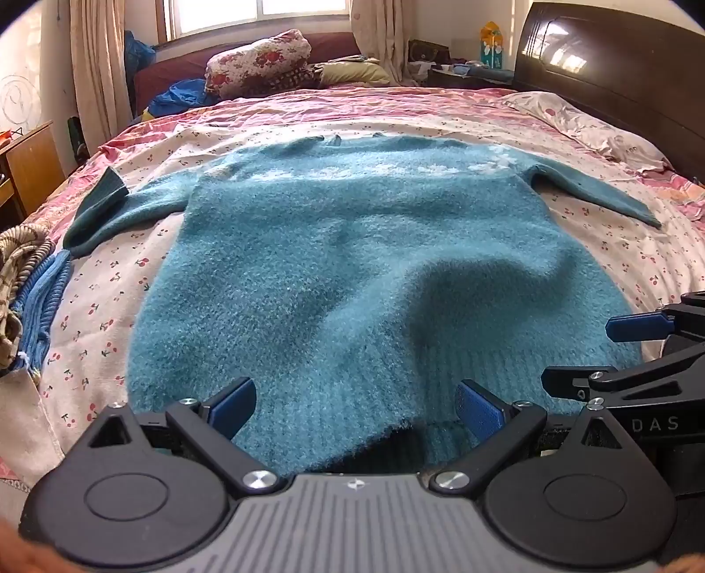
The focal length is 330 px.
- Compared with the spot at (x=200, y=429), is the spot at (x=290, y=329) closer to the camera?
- No.
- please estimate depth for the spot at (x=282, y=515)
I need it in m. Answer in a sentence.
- Along the camera's viewing axis, the spot at (x=282, y=515) is 0.050 m out.
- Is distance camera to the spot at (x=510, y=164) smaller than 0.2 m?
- No.
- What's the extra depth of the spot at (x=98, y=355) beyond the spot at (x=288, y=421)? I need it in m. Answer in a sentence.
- The depth gap between the spot at (x=288, y=421) and the farther spot at (x=98, y=355) is 0.034 m.
